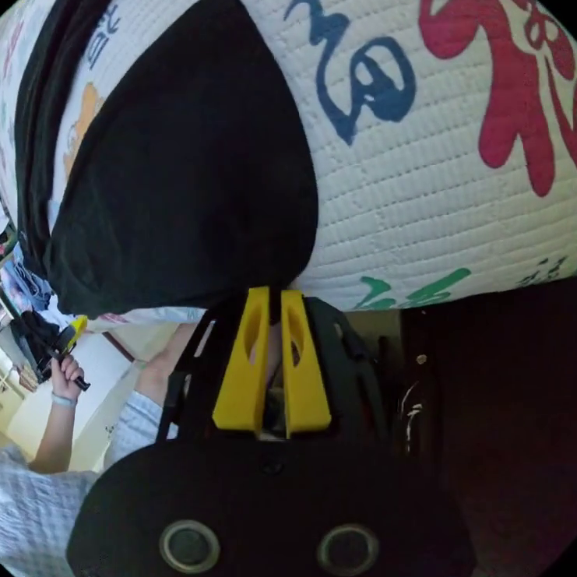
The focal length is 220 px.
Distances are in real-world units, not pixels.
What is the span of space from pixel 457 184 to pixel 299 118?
8.4 centimetres

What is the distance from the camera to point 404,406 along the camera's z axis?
0.179 m

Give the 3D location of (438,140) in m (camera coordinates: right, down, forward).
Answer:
(0.070, -0.068, 0.073)

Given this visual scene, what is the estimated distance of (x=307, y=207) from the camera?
0.389 ft

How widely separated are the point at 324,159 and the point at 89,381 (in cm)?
341.7

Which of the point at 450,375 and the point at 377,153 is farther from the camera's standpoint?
the point at 450,375

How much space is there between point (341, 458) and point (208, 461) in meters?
0.034

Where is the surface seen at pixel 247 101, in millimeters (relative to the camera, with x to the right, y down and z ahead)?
(-19, -91, 83)

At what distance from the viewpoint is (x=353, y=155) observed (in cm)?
9.4

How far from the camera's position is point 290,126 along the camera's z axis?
0.092 m

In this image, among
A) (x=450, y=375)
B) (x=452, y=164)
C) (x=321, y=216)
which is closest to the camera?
(x=452, y=164)

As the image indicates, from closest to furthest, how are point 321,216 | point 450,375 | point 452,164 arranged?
point 452,164 < point 321,216 < point 450,375

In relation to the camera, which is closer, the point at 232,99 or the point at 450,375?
the point at 232,99

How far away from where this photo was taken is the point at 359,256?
0.131 meters

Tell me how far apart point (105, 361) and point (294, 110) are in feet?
11.174

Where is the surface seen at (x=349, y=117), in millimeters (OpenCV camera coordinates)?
(29, -80, 83)

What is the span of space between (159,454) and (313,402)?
4.8 centimetres

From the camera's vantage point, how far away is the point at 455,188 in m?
0.083

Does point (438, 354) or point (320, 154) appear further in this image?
point (438, 354)

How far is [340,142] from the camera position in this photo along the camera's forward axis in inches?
3.62

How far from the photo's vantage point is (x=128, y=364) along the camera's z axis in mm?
2488

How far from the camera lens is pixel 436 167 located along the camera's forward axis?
0.081 metres

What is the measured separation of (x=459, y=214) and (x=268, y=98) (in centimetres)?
11.2
